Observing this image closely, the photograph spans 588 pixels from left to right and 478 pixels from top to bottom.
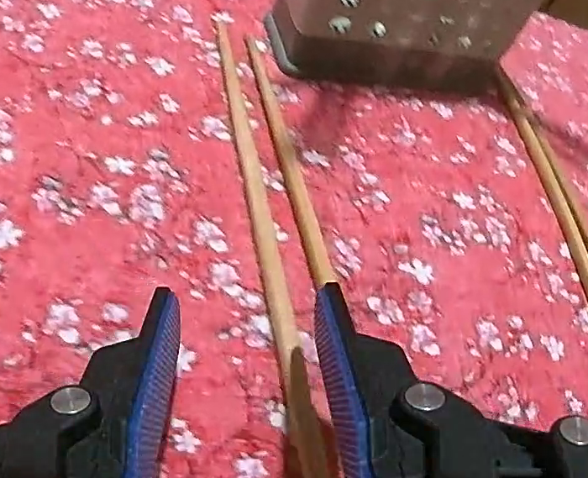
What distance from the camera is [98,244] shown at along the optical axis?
0.159m

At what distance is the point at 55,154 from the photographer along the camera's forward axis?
173 millimetres

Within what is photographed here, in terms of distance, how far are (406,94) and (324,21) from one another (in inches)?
2.51

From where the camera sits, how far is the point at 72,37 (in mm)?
211

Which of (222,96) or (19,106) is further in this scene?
(222,96)

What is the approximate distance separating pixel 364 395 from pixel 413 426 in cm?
1.1

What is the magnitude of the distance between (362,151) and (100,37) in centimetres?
13.2

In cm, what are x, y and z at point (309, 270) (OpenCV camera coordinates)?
(0.5, 1.1, 17.9)

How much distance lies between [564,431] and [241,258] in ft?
0.395

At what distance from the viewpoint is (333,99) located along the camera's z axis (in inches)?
9.33

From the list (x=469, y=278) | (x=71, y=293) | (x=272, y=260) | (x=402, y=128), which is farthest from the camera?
(x=402, y=128)

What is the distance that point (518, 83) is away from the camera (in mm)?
305

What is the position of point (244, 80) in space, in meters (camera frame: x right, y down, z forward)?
(-0.022, -0.072, 0.227)

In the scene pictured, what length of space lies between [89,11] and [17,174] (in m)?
0.110

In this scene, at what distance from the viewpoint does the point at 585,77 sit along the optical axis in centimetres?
35.2

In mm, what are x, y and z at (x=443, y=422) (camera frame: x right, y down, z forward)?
(24, 30, 78)

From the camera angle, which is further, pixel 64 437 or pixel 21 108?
pixel 21 108

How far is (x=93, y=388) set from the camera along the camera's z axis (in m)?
0.086

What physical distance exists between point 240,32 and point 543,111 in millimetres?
195

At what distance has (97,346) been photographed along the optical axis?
14.1 centimetres

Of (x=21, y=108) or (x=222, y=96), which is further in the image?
(x=222, y=96)

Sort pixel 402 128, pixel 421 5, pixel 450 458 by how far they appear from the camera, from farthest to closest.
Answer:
pixel 402 128, pixel 421 5, pixel 450 458

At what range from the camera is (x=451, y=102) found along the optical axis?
0.873 ft
